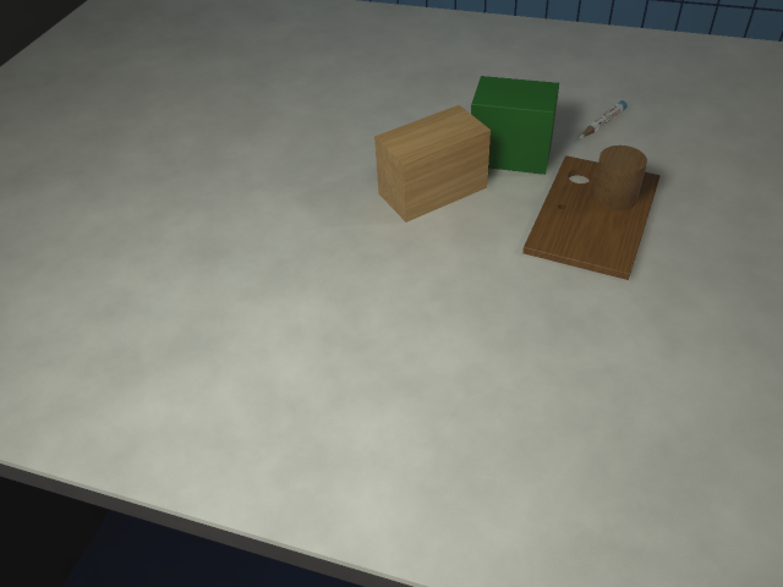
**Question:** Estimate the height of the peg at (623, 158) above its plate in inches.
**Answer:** 2

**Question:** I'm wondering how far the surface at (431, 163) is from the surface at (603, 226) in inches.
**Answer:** 7

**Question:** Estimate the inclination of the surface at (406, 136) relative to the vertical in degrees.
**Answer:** 90

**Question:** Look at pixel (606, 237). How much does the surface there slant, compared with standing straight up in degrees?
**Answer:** 90

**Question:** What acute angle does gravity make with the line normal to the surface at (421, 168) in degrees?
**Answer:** 90

